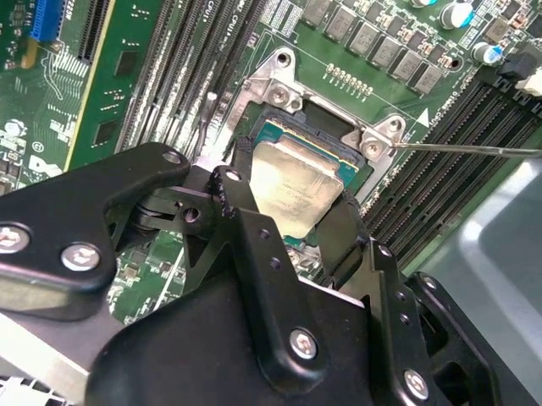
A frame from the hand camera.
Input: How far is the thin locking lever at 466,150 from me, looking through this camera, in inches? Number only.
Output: 4.3
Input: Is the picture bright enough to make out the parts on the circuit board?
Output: Yes, the scene is brightly lit and the parts on the board are easy to make out.
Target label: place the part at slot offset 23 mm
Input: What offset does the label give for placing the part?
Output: 23 mm
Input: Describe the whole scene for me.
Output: A black gripper with visible screws reaches in over a green circuit board. Between its fingers is a flat, metal-topped processor at a socket with a metal frame. Long dark memory slots run along both sides of the socket.
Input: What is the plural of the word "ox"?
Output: Oxen
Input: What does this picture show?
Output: It shows a black robotic gripper at a processor socket on a green computer motherboard.
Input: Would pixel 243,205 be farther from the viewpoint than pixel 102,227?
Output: yes
